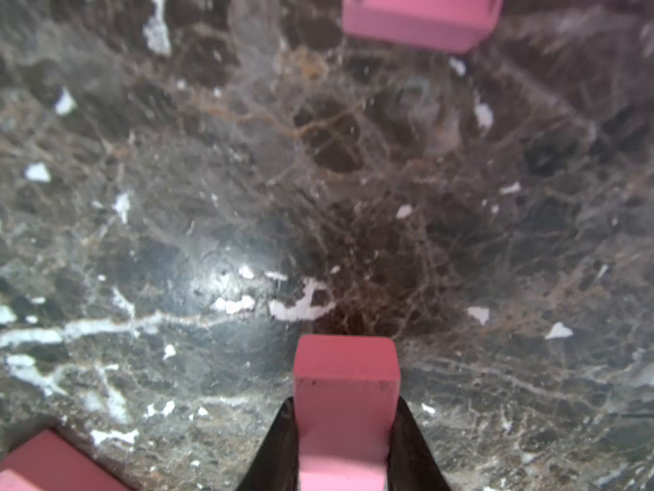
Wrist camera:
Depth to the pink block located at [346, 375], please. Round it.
3in.

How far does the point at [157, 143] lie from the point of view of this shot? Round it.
3in.

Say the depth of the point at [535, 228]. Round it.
3in.

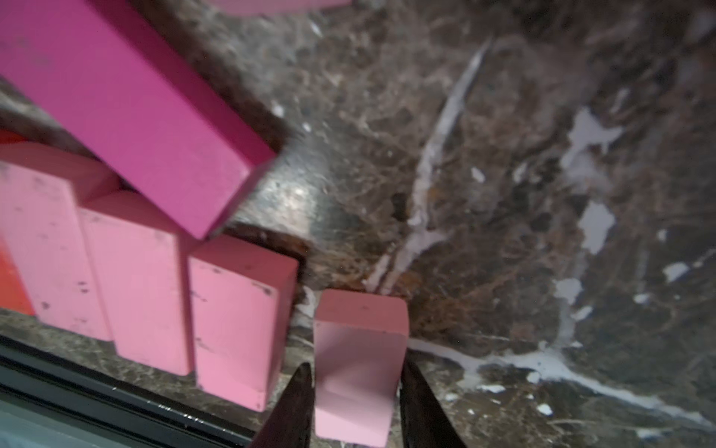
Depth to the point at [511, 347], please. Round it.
4in.

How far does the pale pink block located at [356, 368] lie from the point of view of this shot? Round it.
3in.

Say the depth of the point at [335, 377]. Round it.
3in.

